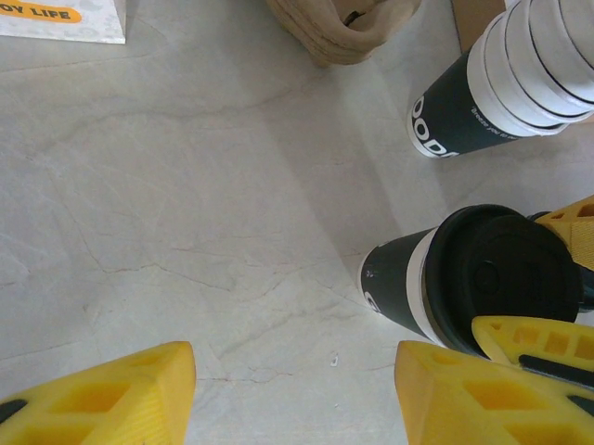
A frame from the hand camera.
<question>How much approach distance remains between the fingertips and the paper cup seen at (558, 53)? Reply in plain English.</question>
<answer>0.145 m from the fingertips.</answer>
<question>Estimate how far the paper cup seen at (558, 53) sits to the left or right of the gripper tips. Reply in plain English.</question>
<answer>Maybe 0.142 m right.</answer>
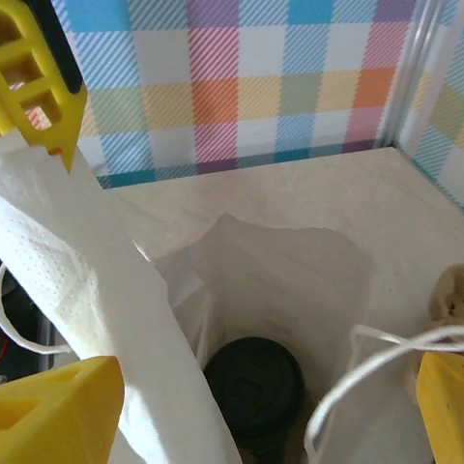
<question>How much approach distance remains between the fingertips and the white napkin seen at (48, 221)? Reply in plain English.</question>
<answer>0.011 m from the fingertips.</answer>
<question>Estimate how far the white napkin seen at (48, 221) sits to the left or right of the gripper tips. Reply in plain English.</question>
<answer>Maybe 0.051 m left.</answer>
